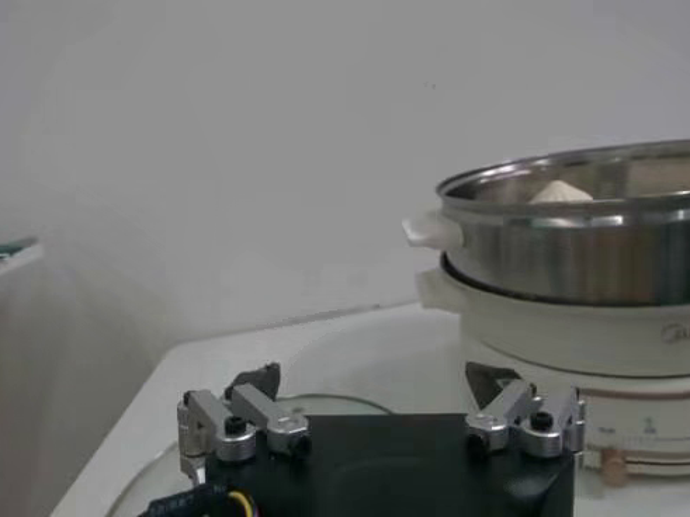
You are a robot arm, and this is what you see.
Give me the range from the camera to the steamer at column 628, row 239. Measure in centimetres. ~28.5 cm
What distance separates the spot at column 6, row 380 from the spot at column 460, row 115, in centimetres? ~84.4 cm
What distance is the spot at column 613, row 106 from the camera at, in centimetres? ~67.9 cm
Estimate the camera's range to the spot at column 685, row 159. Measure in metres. ~0.459 m
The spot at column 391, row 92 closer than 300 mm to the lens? no
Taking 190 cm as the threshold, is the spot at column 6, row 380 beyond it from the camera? no
